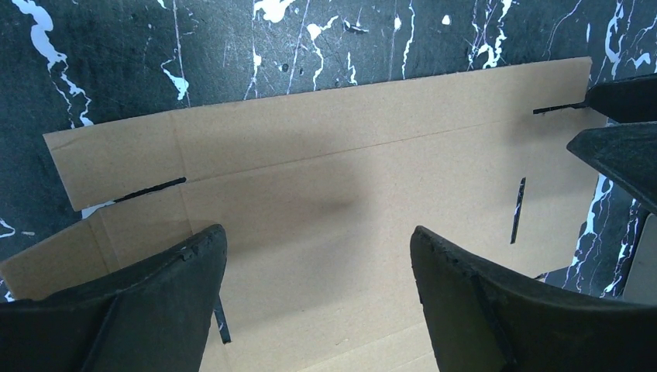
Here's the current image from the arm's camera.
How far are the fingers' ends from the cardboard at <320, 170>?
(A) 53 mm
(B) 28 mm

(B) 28 mm

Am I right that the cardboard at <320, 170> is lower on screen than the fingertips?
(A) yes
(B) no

(B) no

